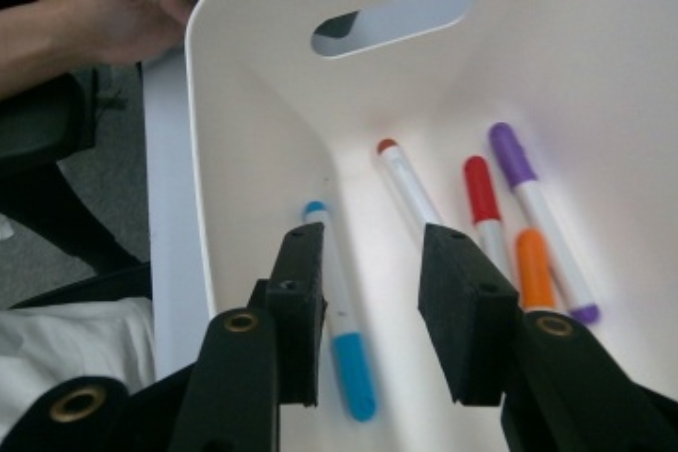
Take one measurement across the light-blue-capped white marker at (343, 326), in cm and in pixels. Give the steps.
Actual size ≈ 12.9 cm
Endpoints: (314, 201), (365, 418)
Apparent size = √((365 − 314)² + (418 − 201)²) = 223 px
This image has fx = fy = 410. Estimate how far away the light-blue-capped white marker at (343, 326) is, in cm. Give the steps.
Distance = focal length × actual size / apparent size = 410 × 12.9 / 223 = 23.7 cm
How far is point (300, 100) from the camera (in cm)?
23.9
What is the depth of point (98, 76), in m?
1.32
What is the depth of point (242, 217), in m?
0.16
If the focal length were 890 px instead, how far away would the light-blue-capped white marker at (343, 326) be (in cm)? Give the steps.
Distance = focal length × actual size / apparent size = 890 × 12.9 / 223 = 51.5 cm
